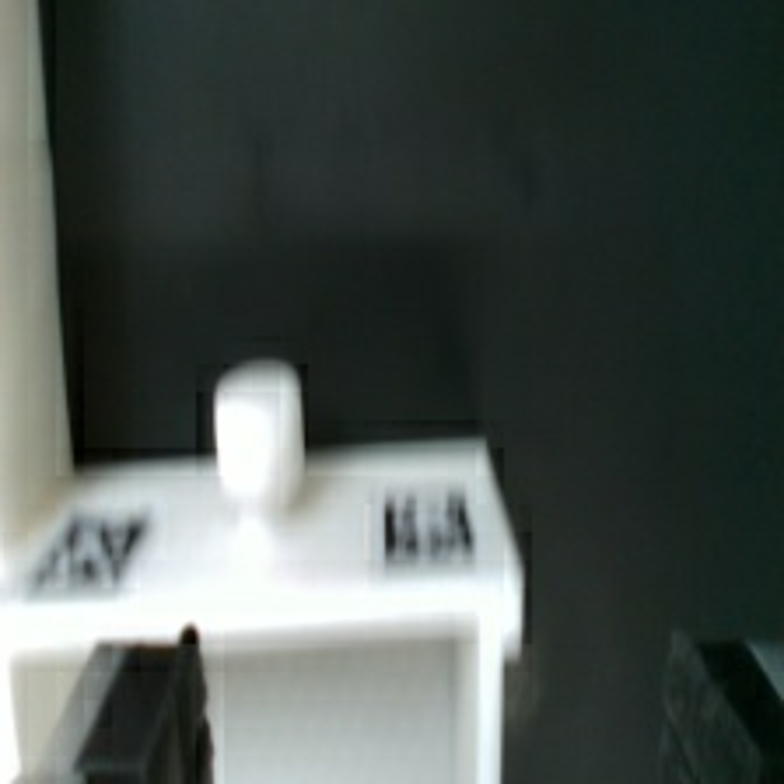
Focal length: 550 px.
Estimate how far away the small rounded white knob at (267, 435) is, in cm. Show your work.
Real span ≈ 1.9 cm
Endpoints: (215, 435), (302, 435)
Span in pixels = 302 - 215 = 87 px
Distance = focal length × real span / span in pixels = 550 × 1.9 / 87 = 12.0 cm
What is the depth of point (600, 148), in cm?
14.0
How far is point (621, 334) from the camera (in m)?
0.148
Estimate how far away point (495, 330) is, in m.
0.147
